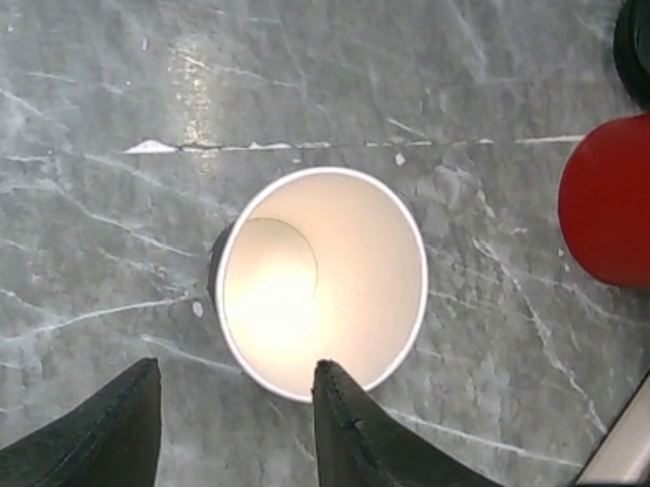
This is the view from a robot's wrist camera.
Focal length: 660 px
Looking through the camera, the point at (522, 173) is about 16.2 inches away.
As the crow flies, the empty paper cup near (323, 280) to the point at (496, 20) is 7.3 inches.
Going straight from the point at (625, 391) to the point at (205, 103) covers 12.7 inches.
